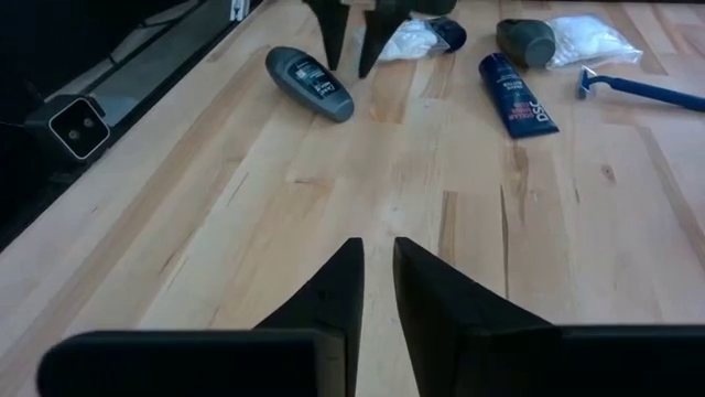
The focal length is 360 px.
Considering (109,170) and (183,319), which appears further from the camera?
(109,170)

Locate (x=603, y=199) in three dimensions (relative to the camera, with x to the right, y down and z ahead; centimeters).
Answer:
(19.0, 0.2, 26.8)

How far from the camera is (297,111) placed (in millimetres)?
369

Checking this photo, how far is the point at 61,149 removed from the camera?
0.997 ft

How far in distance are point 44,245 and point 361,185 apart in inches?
9.70

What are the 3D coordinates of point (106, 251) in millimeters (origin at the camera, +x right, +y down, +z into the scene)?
(-180, 41, 262)

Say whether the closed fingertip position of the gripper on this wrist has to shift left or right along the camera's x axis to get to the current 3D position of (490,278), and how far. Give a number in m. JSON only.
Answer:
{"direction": "right", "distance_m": 0.080}

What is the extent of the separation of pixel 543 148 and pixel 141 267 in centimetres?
33.3

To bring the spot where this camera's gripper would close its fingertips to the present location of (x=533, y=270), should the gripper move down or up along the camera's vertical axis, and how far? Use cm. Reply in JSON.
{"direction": "down", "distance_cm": 3.0}

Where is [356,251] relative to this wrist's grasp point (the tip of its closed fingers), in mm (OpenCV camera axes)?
(-9, -4, -14)

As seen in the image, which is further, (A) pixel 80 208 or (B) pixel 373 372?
(A) pixel 80 208

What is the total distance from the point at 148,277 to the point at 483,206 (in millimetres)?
245

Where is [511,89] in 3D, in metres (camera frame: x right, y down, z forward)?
(0.154, -0.101, 0.341)

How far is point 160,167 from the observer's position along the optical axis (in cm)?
32.3

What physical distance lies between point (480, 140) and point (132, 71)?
99.02 inches

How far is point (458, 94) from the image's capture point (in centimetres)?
37.4

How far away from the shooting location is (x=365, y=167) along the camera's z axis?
1.009 ft

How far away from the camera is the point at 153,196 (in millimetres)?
298

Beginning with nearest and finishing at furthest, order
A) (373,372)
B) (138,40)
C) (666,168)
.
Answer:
(373,372) → (666,168) → (138,40)

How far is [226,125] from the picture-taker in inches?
14.23

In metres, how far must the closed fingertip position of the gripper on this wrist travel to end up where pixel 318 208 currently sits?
0.173

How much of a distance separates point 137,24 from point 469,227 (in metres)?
3.229

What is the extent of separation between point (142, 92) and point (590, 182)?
1.520ft

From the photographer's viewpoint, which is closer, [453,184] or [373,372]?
[373,372]

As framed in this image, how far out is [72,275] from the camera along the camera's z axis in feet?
0.820

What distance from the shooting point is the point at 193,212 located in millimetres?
284

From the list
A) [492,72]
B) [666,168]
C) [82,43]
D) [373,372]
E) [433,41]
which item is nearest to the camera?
[373,372]
